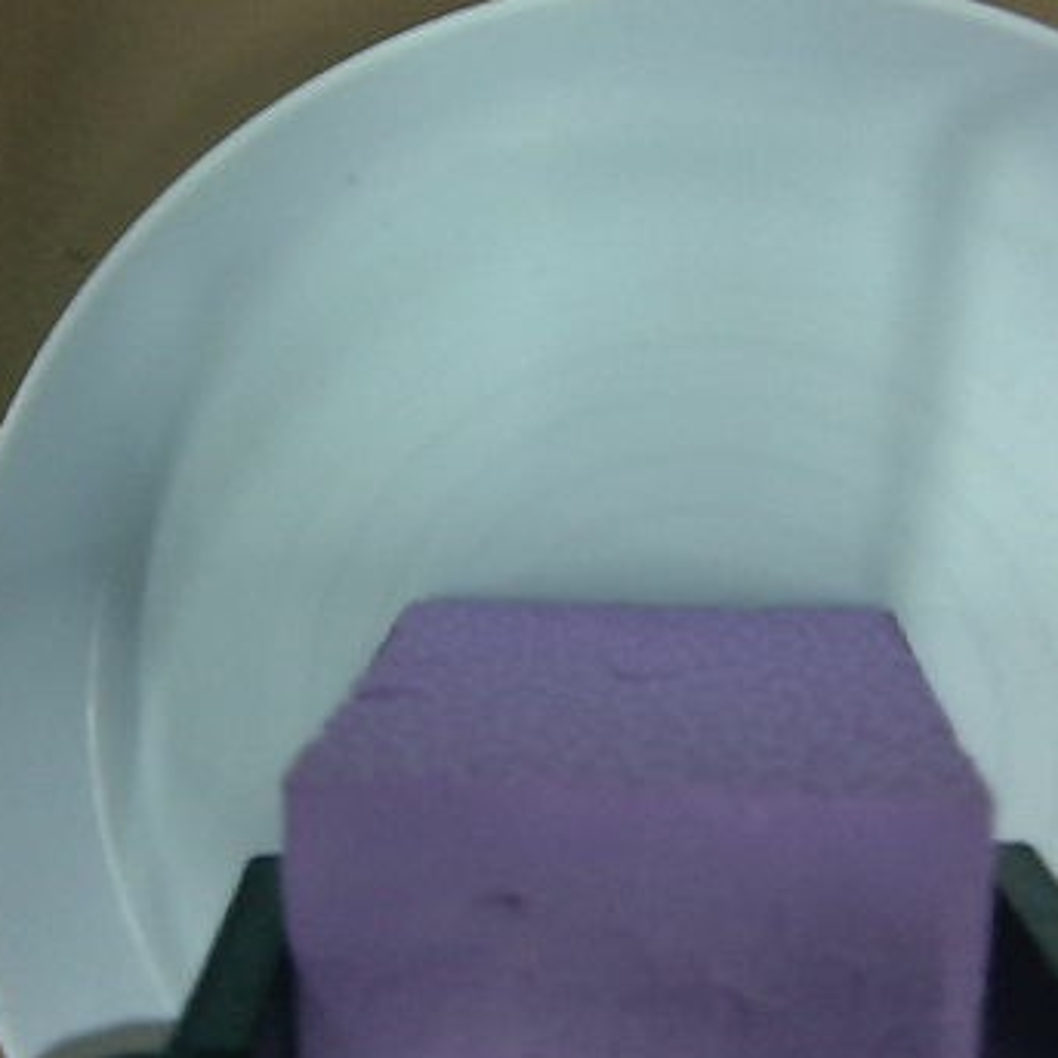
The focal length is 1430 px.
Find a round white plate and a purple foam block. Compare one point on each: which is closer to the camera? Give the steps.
Round white plate: pixel (707, 276), depth ≈ 18.0 cm
Purple foam block: pixel (627, 859), depth ≈ 12.7 cm
Compare the depths: 12.7 < 18.0
Closer: purple foam block
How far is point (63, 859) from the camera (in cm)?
19.1
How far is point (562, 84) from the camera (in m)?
0.177
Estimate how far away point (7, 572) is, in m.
0.181
